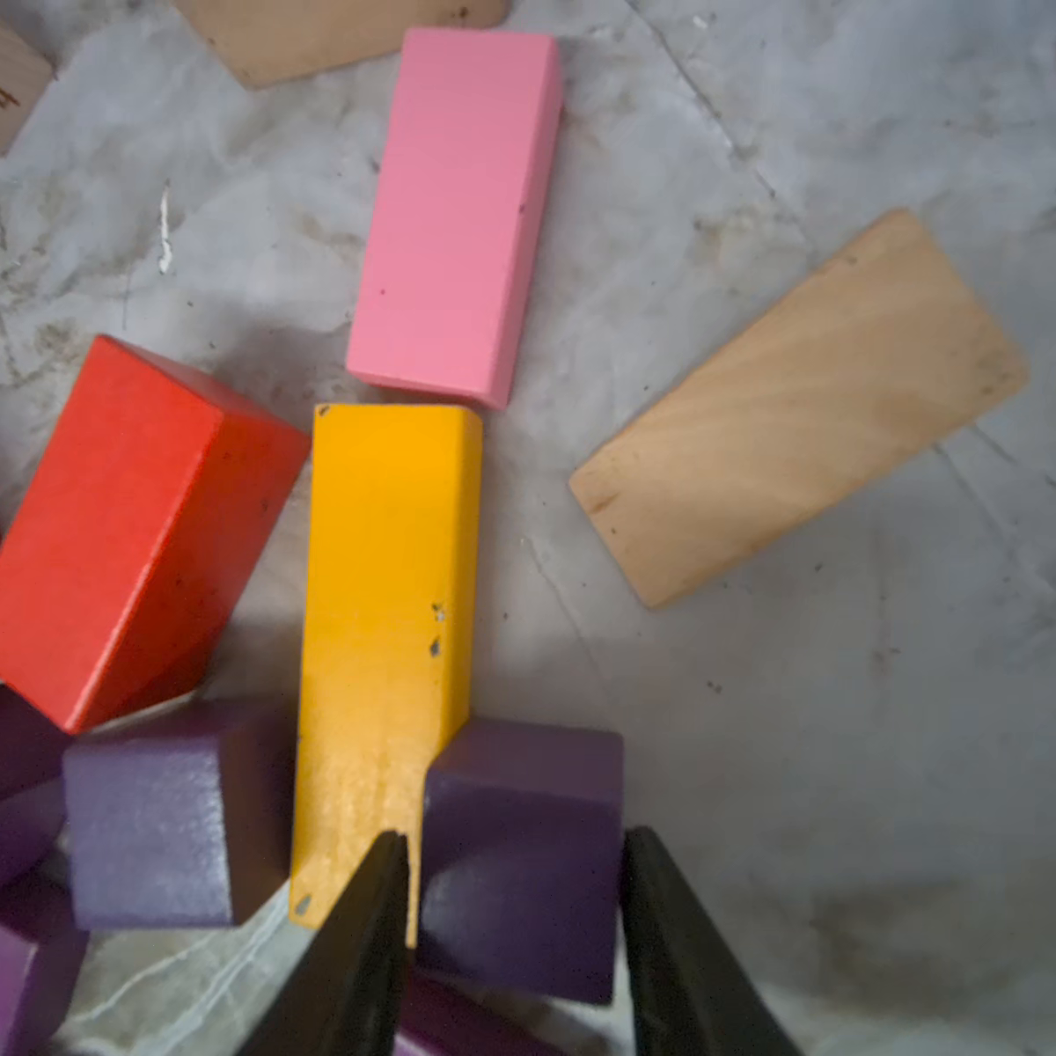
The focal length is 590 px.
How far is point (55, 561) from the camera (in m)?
0.102
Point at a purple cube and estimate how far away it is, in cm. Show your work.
Location: (524, 786)
Opposite edges: (421, 853), (619, 866)
Size in the image = √((619 - 421)² + (866 - 853)²) = 198 px
True size ≈ 2.9 cm
Distance from the camera = focal length × true size / size in the image = 590 × 2.9 / 198 = 8.6 cm
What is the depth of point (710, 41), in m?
0.114
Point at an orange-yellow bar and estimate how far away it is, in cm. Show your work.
Location: (396, 459)
Opposite edges: (302, 667), (469, 675)
Size in the image = √((469 - 302)² + (675 - 667)²) = 167 px
True size ≈ 3.0 cm
Distance from the camera = focal length × true size / size in the image = 590 × 3.0 / 167 = 10.6 cm
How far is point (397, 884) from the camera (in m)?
0.082
